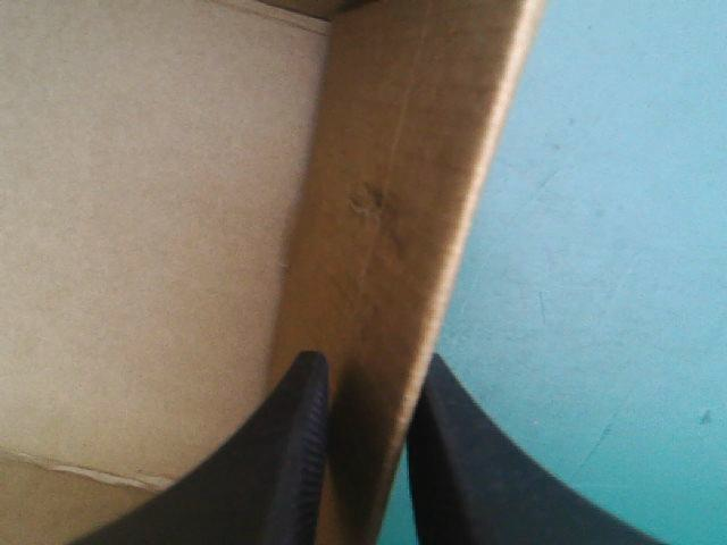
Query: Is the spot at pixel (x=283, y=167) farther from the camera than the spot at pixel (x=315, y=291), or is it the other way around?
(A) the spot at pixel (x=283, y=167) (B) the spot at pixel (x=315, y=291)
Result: A
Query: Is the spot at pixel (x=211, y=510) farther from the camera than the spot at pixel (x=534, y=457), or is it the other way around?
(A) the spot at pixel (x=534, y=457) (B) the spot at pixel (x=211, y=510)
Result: A
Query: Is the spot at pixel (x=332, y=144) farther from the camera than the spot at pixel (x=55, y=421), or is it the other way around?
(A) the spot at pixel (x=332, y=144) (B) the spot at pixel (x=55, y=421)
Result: B
